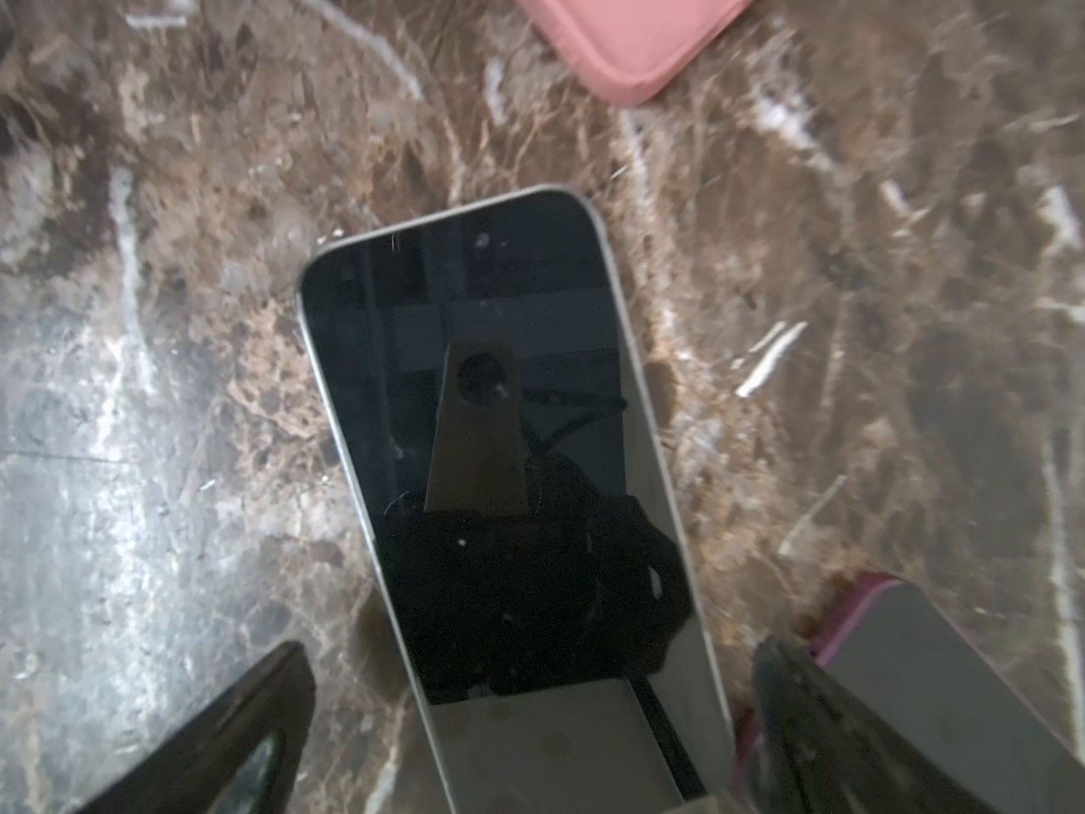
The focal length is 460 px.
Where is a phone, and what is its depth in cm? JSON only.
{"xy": [467, 334], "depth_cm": 10.5}
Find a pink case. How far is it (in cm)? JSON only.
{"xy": [625, 43], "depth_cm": 11.2}
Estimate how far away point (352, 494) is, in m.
0.110
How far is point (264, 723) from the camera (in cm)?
7.8
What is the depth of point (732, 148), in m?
0.121
